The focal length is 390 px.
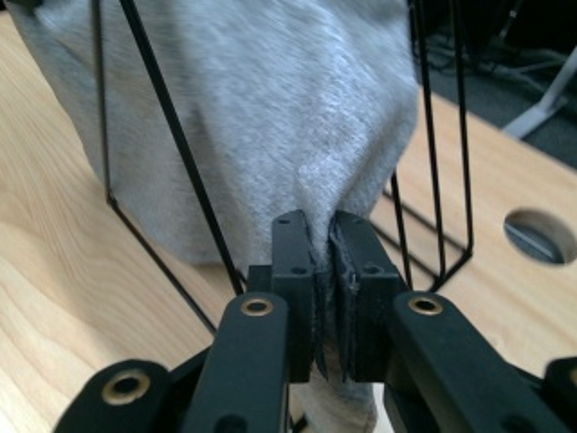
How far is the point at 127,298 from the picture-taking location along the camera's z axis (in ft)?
0.747

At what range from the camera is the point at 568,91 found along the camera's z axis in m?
1.577

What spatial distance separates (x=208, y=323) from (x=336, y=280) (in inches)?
5.76

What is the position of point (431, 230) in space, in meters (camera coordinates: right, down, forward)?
(0.100, 0.009, 0.273)

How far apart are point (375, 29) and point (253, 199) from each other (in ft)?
0.237

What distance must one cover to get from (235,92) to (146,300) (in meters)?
0.142

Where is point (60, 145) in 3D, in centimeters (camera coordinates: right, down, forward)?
(-18.0, -5.6, 30.5)

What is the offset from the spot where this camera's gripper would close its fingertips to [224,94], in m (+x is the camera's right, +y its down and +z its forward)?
(-0.031, -0.051, 0.031)

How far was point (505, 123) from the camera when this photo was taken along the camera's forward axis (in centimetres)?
142.4

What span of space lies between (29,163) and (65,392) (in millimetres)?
181

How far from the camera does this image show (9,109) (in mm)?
330

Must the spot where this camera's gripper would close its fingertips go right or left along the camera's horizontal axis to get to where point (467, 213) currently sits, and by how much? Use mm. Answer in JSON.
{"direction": "right", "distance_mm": 113}

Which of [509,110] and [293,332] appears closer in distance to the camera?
[293,332]

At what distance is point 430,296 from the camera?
0.232ft

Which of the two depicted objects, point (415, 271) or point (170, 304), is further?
point (415, 271)

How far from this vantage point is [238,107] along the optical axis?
144 millimetres

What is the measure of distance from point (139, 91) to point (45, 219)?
0.469ft

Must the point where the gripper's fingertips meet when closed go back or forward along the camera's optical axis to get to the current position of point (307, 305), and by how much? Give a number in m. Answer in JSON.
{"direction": "back", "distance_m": 0.036}

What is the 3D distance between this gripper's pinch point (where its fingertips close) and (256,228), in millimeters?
26

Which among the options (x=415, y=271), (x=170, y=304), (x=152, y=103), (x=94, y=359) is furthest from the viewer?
(x=415, y=271)

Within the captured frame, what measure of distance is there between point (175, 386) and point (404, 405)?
40 millimetres

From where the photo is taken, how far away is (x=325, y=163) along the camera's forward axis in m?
0.113

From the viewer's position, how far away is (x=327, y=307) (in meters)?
0.092

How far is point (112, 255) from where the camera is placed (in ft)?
0.806

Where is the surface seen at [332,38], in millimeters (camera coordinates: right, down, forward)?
(15, -62, 136)

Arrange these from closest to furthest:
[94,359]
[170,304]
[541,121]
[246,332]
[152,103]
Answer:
1. [246,332]
2. [152,103]
3. [94,359]
4. [170,304]
5. [541,121]

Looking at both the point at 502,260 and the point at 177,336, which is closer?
the point at 177,336
